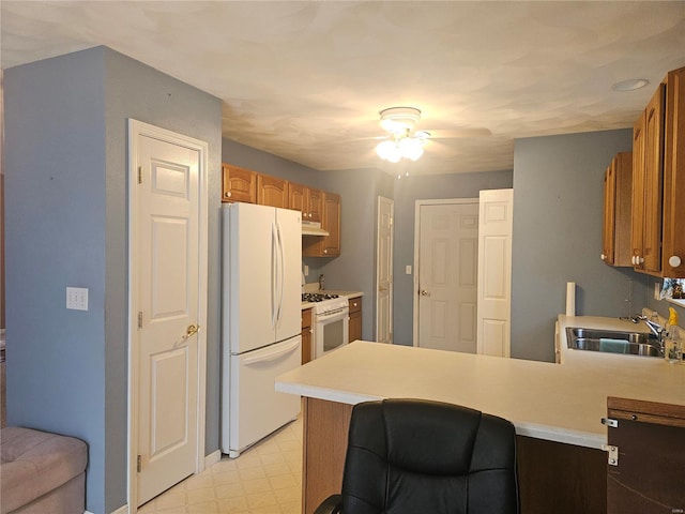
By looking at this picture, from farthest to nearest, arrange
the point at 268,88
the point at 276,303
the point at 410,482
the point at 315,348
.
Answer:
the point at 315,348 > the point at 276,303 > the point at 268,88 > the point at 410,482

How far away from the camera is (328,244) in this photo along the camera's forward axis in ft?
17.4

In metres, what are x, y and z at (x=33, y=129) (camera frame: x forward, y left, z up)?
(2.48, 1.65, 0.68)

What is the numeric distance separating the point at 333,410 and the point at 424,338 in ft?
14.2

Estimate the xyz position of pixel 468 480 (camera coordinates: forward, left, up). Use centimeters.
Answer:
(131, -35, -63)

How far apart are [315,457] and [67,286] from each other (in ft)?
5.01

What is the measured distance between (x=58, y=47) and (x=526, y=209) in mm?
3472

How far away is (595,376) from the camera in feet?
6.61

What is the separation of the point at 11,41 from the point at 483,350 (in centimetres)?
416

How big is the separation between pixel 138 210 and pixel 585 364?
7.80ft

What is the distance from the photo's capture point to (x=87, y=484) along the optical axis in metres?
2.33

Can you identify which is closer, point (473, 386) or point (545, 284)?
point (473, 386)

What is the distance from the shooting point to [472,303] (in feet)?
19.1

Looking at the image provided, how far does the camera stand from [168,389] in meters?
2.66

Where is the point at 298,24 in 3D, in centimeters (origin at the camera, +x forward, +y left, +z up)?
(200, 19, 100)

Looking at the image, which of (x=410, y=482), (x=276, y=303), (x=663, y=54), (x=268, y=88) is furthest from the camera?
(x=276, y=303)

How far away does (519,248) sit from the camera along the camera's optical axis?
157 inches

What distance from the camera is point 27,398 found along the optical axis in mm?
2525

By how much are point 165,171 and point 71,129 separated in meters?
0.49

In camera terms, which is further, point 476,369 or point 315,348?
point 315,348

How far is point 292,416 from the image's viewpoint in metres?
3.76

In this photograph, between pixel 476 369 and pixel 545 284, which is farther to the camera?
pixel 545 284

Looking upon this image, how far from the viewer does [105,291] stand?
89.4 inches
